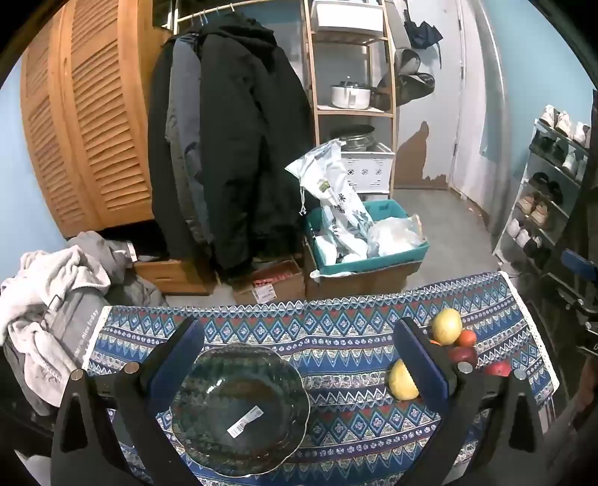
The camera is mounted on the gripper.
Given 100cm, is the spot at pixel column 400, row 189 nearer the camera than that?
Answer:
no
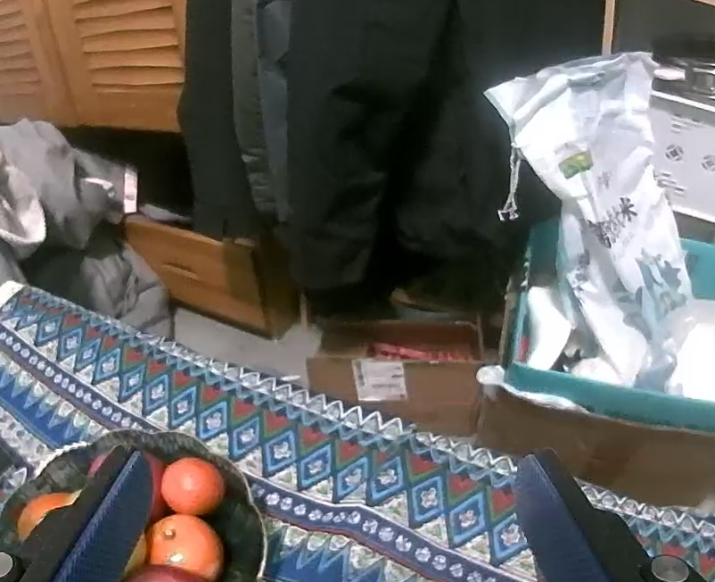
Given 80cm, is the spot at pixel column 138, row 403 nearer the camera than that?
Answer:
yes
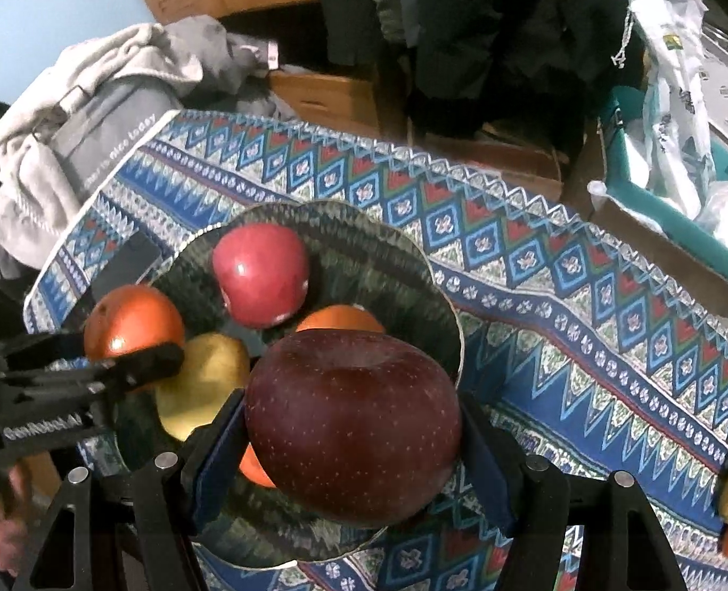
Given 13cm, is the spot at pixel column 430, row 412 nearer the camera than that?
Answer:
yes
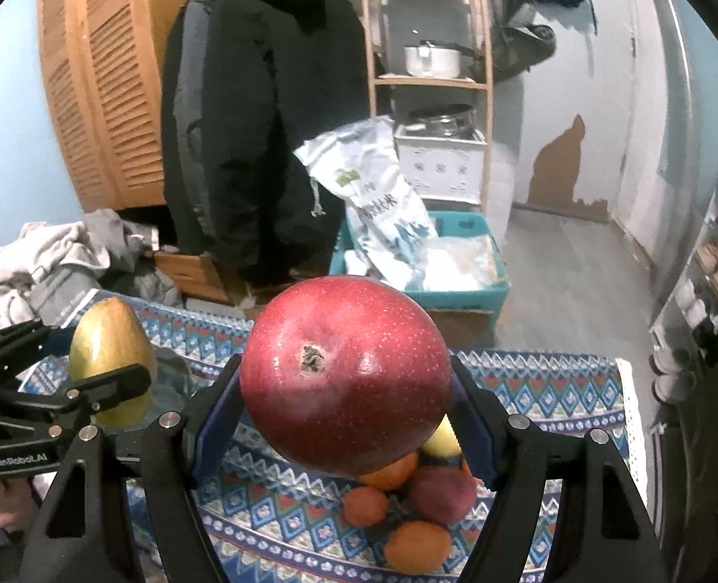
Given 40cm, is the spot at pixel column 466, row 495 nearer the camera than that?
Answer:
yes
